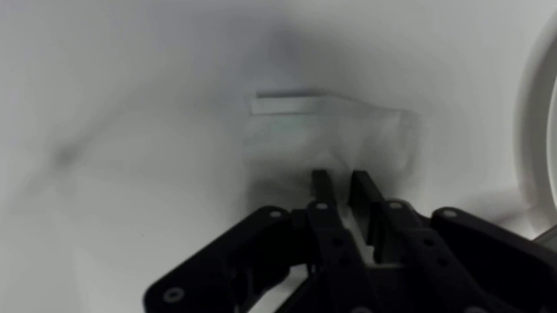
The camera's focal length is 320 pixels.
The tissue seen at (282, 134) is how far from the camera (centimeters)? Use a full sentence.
Looking through the camera, the tissue seen at (282, 134) is about 18 cm away.
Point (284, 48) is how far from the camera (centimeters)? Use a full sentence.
Looking through the camera, point (284, 48) is about 18 cm away.
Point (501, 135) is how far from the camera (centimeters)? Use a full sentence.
Looking through the camera, point (501, 135) is about 18 cm away.
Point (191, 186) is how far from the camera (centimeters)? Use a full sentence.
Looking through the camera, point (191, 186) is about 18 cm away.
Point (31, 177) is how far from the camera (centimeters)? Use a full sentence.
Looking through the camera, point (31, 177) is about 17 cm away.
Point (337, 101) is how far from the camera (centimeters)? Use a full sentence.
Looking through the camera, point (337, 101) is about 18 cm away.
